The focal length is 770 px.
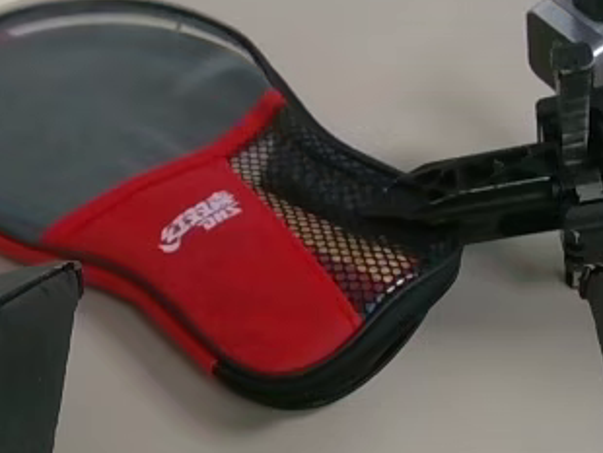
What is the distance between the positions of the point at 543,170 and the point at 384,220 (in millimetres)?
66

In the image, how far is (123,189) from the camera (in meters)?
0.34

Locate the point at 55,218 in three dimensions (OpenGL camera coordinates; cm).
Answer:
(-10.6, 0.3, -32.6)

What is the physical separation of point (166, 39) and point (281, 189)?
5.90 inches

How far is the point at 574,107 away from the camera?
0.28 m

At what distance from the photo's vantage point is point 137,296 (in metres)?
0.30

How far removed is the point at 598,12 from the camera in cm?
28.5

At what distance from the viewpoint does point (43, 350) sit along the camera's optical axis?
88mm

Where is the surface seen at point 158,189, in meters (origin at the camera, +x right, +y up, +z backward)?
(-0.063, 0.016, -0.336)

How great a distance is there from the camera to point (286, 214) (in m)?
0.33

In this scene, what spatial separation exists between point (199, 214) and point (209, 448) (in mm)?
101

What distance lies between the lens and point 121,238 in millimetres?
314

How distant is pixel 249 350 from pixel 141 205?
0.293 ft

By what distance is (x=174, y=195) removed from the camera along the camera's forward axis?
1.090ft

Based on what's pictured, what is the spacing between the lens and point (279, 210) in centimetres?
33.5

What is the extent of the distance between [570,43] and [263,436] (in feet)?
0.59

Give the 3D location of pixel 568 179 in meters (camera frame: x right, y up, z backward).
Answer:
(0.100, 0.018, -0.290)
